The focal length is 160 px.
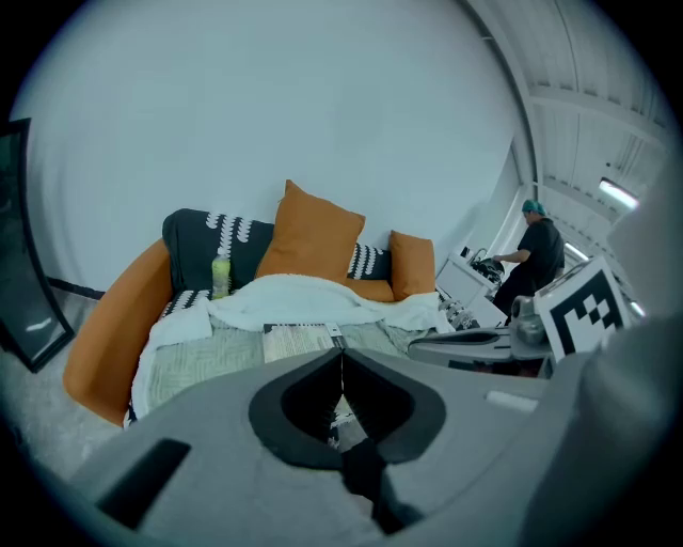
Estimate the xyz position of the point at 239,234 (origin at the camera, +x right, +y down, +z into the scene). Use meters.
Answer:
(-0.402, -0.140, 0.563)

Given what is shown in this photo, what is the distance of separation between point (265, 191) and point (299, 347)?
592 millimetres

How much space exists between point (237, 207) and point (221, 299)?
0.368 meters

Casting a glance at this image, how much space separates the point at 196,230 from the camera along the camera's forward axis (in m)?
0.477

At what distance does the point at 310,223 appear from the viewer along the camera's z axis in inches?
21.40

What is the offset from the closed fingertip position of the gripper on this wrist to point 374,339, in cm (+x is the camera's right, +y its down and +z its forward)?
(12.7, 23.5, 52.3)

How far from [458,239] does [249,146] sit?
1689mm

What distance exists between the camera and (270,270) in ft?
1.726

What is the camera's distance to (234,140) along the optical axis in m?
0.432

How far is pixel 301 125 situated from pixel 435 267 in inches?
58.11

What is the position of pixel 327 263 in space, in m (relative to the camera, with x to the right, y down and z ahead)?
(-0.053, -0.024, 0.579)

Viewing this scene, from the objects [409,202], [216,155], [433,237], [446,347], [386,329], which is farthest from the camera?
[433,237]

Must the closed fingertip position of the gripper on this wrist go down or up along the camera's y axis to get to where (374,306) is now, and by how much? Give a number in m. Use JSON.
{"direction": "down", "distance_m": 0.114}

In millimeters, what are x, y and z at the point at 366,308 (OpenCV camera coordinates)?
(111, 171, 704)

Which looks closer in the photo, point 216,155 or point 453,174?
point 216,155

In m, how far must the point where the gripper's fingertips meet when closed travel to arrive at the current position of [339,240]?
0.528

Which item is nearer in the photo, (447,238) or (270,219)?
(270,219)

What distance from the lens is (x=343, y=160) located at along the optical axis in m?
0.630

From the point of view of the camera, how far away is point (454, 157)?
81.2cm

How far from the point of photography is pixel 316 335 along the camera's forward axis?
0.466 meters

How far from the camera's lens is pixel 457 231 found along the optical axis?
48.85 inches

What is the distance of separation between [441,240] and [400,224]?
1.740ft

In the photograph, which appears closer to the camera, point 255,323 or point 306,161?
point 255,323

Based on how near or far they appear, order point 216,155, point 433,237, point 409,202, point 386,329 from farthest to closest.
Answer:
point 433,237
point 409,202
point 386,329
point 216,155

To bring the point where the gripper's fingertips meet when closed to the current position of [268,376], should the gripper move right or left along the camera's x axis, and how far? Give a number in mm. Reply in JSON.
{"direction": "left", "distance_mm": 44}

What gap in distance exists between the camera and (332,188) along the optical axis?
68.3cm

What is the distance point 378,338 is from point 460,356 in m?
0.594
